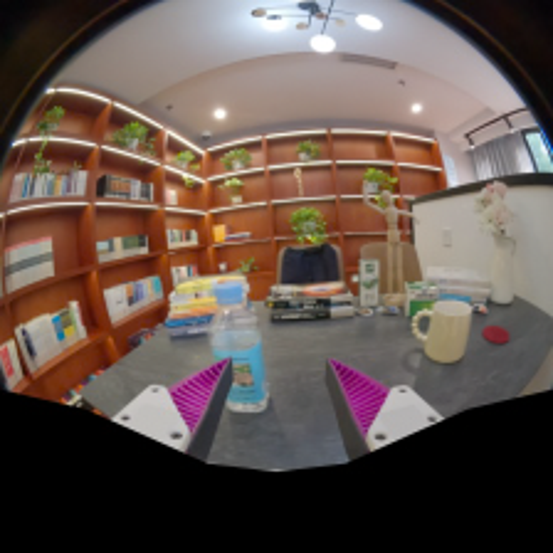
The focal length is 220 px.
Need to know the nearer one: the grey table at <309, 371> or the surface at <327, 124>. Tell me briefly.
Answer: The grey table at <309, 371>, I think.
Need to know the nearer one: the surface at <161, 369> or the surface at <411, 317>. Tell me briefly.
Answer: The surface at <161, 369>, I think.
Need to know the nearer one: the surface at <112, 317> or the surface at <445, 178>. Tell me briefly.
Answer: The surface at <112, 317>, I think.
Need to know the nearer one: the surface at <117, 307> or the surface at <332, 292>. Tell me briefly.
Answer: The surface at <332, 292>, I think.
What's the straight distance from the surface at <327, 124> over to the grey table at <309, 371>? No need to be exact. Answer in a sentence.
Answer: It comes to 2740 mm.
